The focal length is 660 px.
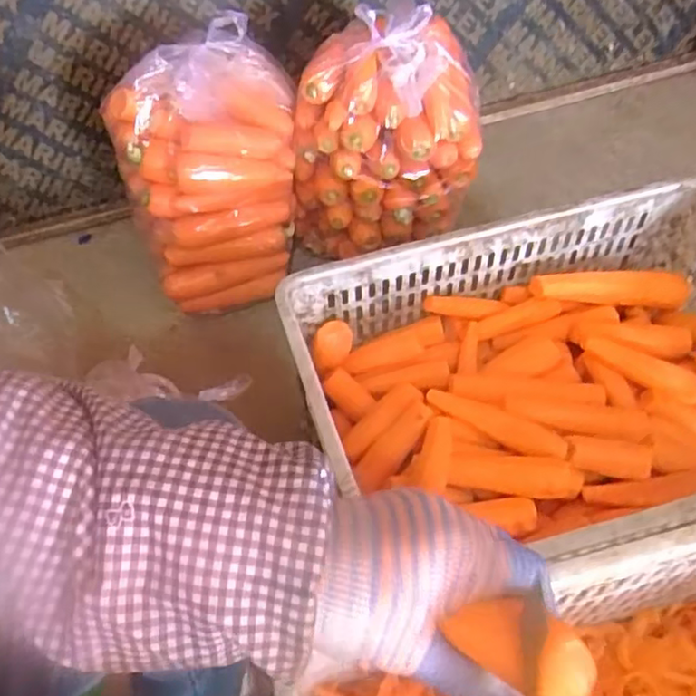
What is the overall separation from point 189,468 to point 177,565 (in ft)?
0.123

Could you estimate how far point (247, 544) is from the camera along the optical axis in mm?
250

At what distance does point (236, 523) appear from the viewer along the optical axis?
0.253 meters

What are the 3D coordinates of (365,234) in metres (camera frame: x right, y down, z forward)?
(0.023, -0.154, 0.885)

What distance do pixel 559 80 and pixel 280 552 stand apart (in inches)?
44.42

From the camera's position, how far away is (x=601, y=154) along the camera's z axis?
1156mm

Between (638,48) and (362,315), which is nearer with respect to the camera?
(362,315)

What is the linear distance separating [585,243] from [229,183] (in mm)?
419

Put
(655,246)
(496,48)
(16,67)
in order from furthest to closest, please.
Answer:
(496,48) → (16,67) → (655,246)

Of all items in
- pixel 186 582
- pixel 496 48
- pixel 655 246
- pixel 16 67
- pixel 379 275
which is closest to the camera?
pixel 186 582

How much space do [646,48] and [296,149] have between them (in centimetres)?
71.2

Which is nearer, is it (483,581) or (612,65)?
(483,581)

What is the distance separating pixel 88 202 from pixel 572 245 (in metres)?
0.747

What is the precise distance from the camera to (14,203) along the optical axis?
1022 millimetres

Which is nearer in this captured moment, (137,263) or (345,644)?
(345,644)

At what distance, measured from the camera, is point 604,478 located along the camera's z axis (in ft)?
2.132

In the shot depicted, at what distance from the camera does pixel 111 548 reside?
249mm

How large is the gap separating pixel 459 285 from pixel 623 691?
41.7cm

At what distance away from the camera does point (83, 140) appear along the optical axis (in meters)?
1.003

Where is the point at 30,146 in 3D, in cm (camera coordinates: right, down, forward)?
(-48.7, -30.9, 97.5)

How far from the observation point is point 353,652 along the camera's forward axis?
0.867 feet

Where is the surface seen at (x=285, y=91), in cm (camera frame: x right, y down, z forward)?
(-7.9, -31.9, 80.7)

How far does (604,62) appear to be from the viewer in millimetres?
1157
